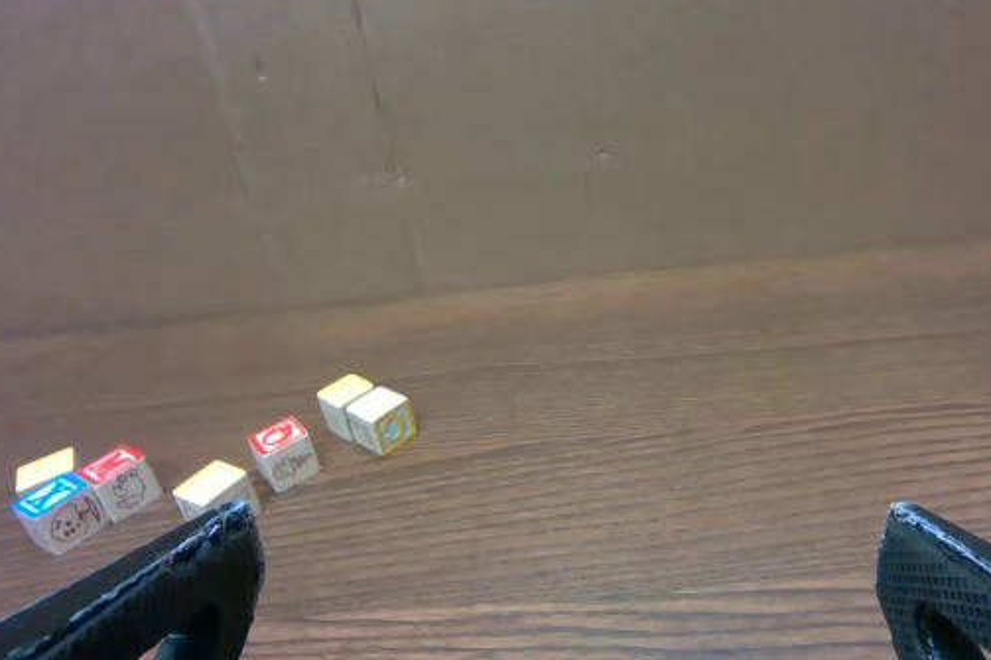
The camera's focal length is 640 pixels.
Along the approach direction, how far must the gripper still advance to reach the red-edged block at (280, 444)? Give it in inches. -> I'd say 9.7 in.
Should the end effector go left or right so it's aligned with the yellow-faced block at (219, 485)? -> The yellow-faced block at (219, 485)? left.
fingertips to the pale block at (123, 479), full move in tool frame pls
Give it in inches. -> The fingertips will meet the pale block at (123, 479) after a gripper-frame move of 10.8 in left, 7.5 in down and 9.3 in forward.
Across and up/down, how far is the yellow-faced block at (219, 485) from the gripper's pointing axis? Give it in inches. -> Aligning the claw with the yellow-faced block at (219, 485) in the gripper's own frame takes 7.9 in left and 6.9 in down.
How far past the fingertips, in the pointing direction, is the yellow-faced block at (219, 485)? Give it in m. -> 0.214 m or so.
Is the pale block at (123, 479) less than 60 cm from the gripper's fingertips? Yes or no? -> Yes
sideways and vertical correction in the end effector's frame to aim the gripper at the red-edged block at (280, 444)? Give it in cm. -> Aligning the claw with the red-edged block at (280, 444) in the end effector's frame takes 17.7 cm left and 17.1 cm down.
